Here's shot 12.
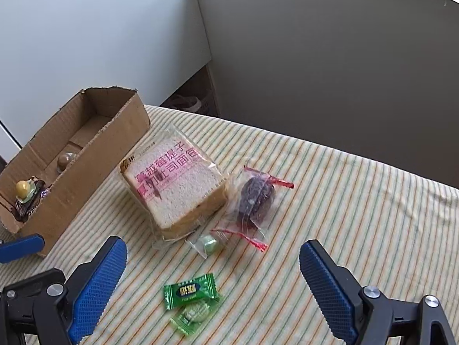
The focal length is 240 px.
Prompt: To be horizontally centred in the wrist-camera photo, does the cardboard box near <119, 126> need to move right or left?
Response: right

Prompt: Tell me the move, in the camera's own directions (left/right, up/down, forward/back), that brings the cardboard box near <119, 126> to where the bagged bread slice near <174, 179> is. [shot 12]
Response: right by 84 mm, down by 68 mm, back by 63 mm

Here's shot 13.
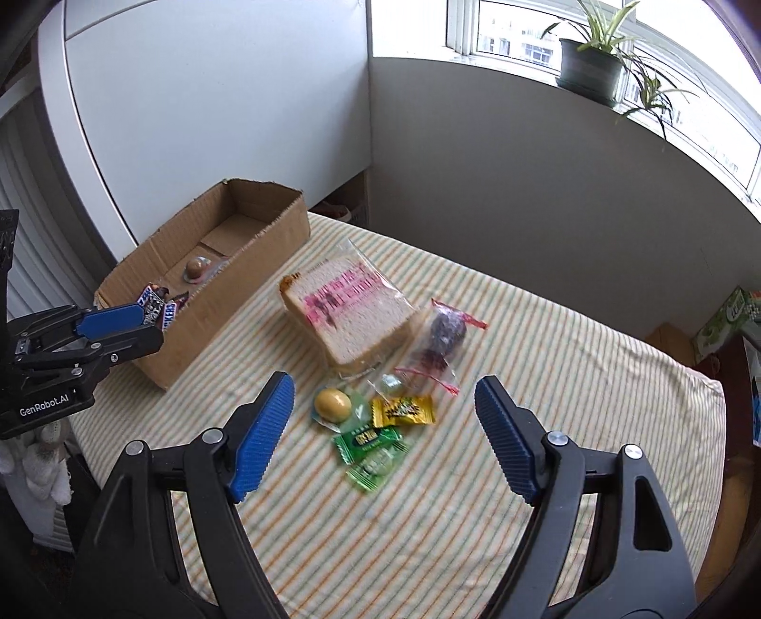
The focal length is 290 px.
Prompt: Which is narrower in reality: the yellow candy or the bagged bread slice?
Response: the yellow candy

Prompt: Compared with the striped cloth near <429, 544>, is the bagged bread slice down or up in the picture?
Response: up

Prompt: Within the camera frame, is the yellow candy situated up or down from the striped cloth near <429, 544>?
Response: up

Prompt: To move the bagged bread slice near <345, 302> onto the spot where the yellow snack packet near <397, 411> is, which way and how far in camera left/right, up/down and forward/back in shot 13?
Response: right by 43 mm, down by 82 mm, back by 33 mm

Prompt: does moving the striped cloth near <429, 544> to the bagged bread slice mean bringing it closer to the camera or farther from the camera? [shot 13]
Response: farther

